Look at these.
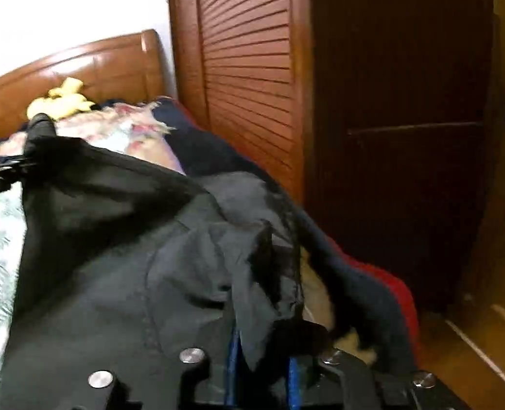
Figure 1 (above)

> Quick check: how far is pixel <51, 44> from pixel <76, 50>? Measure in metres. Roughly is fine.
0.2
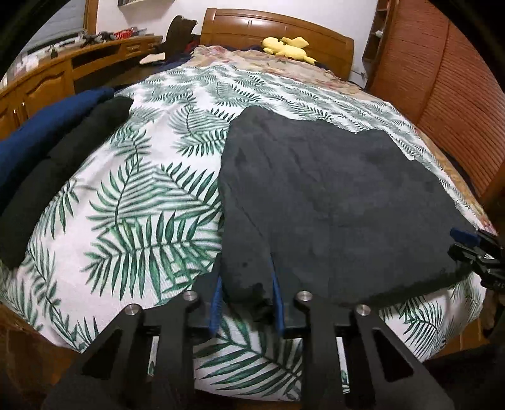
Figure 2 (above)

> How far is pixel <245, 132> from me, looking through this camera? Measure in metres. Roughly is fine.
0.2
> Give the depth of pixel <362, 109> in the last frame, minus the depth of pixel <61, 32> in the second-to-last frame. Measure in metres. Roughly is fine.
-0.8
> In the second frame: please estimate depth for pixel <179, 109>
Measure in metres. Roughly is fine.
0.3
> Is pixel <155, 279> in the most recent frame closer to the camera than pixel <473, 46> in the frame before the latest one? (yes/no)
Yes.
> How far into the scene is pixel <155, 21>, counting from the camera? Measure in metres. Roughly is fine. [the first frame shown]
1.5
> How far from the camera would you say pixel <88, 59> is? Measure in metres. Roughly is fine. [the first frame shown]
1.4
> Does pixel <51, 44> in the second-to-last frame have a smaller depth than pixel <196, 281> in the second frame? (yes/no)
No.
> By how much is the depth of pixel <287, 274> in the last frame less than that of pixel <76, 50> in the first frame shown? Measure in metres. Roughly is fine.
1.3
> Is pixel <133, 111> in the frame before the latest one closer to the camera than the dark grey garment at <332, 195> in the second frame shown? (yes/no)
No.
